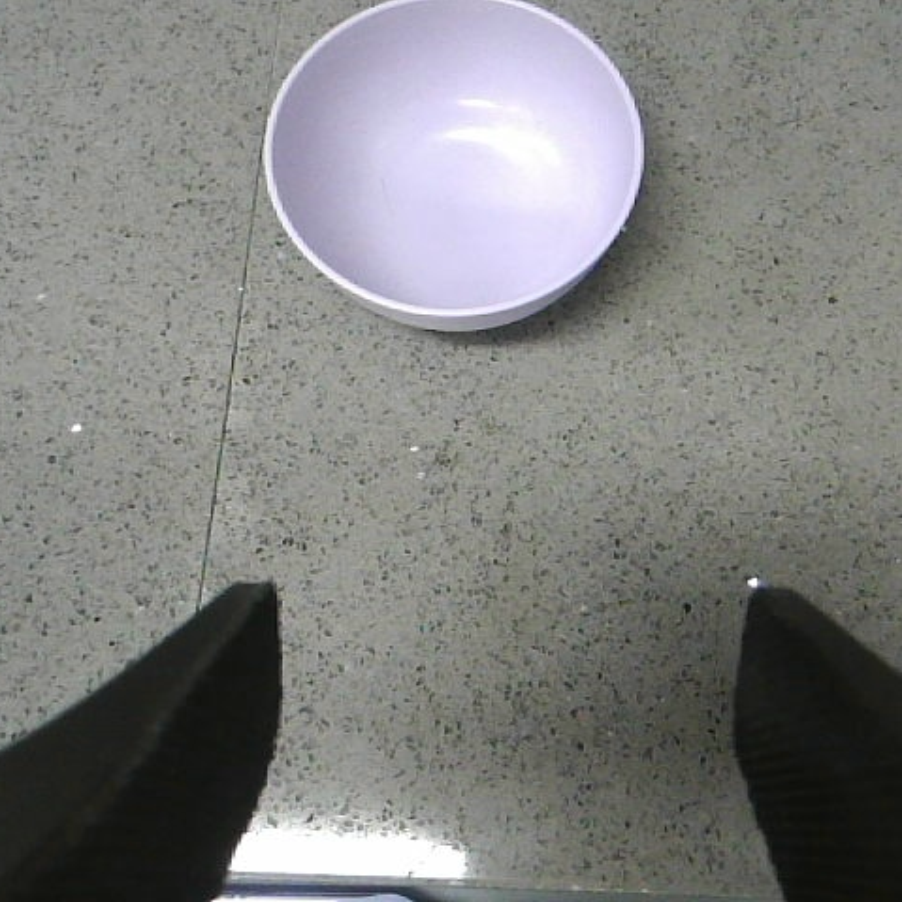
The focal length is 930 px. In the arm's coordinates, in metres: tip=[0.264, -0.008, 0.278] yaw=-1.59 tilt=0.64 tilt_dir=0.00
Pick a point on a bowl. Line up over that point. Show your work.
Bowl: at (452, 161)
Where the gripper would land: (512, 668)
Error right in the picture ≈ -0.028 m
Error up in the picture ≈ 0.199 m
Picture right, in the arm's axes = (cos(yaw), sin(yaw)) = (cos(-1.59), sin(-1.59)) = (-0.019, -1.000)
Picture up, in the arm's axes = (-sin(yaw), cos(yaw)) = (1.000, -0.019)
Move = error right × picture right + error up × picture up = -0.028 × (-0.019, -1.000) + 0.199 × (1.000, -0.019) = (0.200, 0.024) m
New position = tip + move = (0.264, -0.008) + (0.200, 0.024) = (0.464, 0.016) m
Distance to move = √(0.200² + 0.024²) = 0.201 m
Lined up to begin with (within 0.02 m)? 0.201 ≥ 0.02, so no
